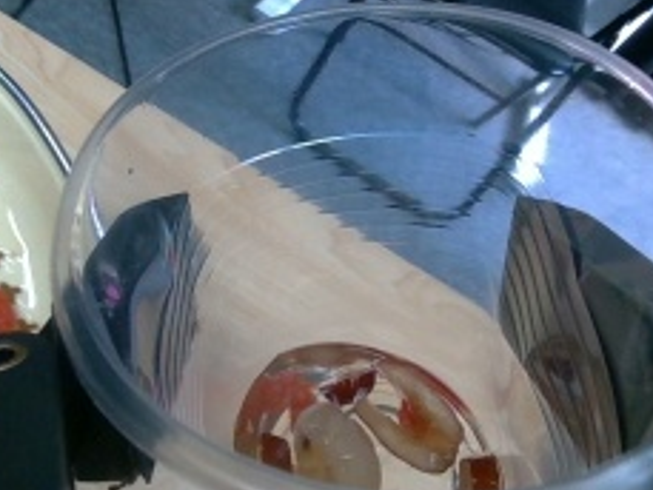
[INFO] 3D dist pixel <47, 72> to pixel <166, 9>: 1090 millimetres
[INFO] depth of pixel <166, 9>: 1336 millimetres
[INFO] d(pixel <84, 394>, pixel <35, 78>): 328 millimetres
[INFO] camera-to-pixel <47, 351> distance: 69 millimetres
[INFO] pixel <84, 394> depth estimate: 70 millimetres
